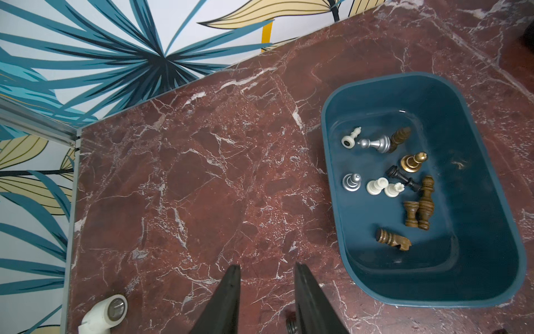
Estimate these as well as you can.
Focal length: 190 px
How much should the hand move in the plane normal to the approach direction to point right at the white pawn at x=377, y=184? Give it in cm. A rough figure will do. Shift 15 cm right and 5 cm down.
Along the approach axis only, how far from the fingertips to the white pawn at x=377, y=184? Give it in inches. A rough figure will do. The white pawn at x=377, y=184 is 6 in ahead.
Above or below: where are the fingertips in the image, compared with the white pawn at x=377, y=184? In the image, the fingertips are below the white pawn at x=377, y=184.
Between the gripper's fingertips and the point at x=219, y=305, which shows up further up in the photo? The gripper's fingertips are further up in the photo.
